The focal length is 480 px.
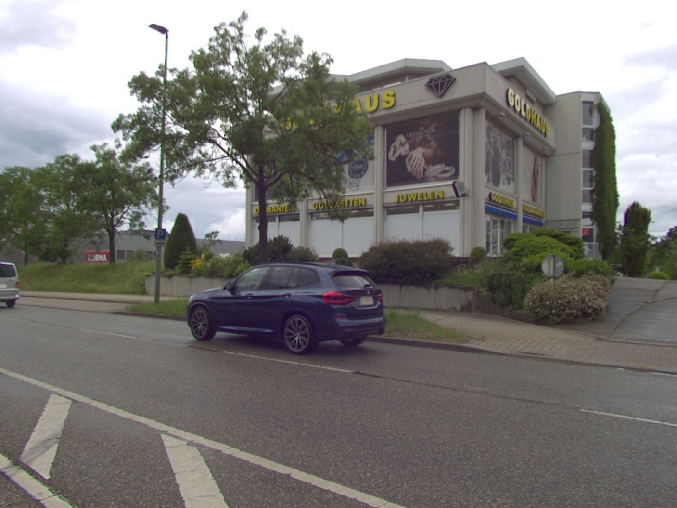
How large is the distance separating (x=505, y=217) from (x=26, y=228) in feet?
165

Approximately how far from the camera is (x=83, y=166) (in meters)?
36.2

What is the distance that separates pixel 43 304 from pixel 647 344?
24.8m

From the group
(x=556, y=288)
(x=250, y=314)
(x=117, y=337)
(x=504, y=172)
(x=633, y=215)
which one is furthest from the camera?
(x=633, y=215)

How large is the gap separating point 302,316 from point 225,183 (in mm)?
10926

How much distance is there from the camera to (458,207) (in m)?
27.5

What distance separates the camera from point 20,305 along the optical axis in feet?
66.5

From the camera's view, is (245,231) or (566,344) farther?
(245,231)

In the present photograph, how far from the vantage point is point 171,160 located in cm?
1303

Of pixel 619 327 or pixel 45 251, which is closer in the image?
pixel 619 327

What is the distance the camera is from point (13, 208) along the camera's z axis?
160ft

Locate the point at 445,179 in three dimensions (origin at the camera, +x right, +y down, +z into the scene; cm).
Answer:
(528, -356, 2398)

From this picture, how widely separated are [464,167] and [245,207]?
49.5 ft

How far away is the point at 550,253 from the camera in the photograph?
15521 mm

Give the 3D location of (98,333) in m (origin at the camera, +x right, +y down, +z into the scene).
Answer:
(-5.96, 1.92, 11.64)

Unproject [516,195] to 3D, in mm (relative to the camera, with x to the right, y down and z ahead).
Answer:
(10197, -3247, 28119)

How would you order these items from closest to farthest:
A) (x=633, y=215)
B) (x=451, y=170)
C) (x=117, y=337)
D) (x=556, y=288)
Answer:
(x=117, y=337) < (x=556, y=288) < (x=451, y=170) < (x=633, y=215)

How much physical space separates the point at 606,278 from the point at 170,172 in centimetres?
1189

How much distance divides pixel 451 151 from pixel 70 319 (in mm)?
18019

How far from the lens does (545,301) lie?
1283 cm

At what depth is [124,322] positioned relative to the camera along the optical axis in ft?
48.5

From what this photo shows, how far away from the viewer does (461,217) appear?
76.0 feet

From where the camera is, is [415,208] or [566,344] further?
[415,208]
